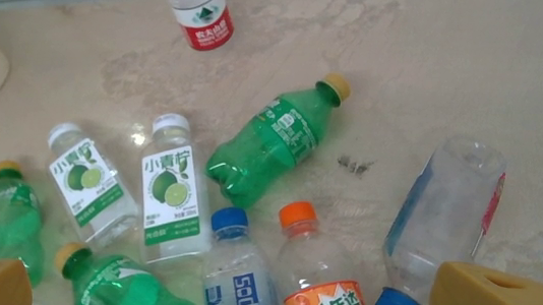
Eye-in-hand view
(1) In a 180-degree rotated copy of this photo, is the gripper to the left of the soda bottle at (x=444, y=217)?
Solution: No
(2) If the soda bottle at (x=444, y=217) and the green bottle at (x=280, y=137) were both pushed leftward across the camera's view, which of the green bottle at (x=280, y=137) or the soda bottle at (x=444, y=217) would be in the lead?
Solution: The green bottle
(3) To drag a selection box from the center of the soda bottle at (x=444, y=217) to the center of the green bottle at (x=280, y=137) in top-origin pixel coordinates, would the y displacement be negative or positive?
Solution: Negative
